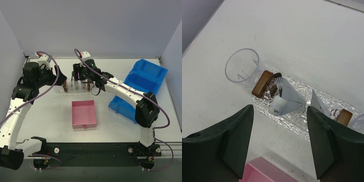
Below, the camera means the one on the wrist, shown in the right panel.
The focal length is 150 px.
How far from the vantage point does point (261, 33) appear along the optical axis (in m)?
0.446

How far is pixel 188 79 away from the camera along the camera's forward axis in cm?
47.6

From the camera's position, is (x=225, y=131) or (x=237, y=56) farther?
(x=237, y=56)

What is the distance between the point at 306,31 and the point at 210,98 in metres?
0.329

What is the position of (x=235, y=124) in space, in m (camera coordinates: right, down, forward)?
(-0.023, 0.021, 0.095)

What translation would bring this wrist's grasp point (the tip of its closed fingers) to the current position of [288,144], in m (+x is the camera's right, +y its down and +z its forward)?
(0.028, 0.105, 0.194)

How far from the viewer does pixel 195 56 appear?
0.493m

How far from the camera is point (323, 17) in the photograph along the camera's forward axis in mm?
405

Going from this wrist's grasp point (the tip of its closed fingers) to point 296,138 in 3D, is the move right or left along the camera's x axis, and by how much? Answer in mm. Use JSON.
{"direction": "right", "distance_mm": 49}

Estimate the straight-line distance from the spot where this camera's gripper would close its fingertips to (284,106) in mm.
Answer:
17

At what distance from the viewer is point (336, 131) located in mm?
79

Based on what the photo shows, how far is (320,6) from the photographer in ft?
1.367

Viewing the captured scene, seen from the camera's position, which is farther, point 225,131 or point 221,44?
point 221,44

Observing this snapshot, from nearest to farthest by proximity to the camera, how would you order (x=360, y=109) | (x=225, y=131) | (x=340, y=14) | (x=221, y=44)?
(x=225, y=131)
(x=360, y=109)
(x=340, y=14)
(x=221, y=44)

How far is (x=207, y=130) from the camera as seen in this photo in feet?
0.280

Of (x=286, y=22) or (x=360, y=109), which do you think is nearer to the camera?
(x=360, y=109)

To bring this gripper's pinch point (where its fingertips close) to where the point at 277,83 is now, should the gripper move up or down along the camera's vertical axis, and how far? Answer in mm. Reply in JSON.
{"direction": "up", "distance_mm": 28}

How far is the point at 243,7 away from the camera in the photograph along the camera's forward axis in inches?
19.44

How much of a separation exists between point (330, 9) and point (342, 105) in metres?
0.272

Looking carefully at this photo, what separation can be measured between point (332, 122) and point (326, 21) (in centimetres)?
38.4

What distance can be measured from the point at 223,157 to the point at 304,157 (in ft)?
0.960

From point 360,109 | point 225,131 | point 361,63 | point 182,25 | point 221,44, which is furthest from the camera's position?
point 182,25

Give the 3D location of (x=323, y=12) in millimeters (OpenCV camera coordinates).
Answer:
(142, -222, 410)

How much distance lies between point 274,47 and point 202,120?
0.929 ft

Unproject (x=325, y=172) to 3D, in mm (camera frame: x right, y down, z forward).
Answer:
(31, 48, 86)

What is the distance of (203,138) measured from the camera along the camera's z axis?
6.7 centimetres

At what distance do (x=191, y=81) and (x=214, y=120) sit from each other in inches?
6.11
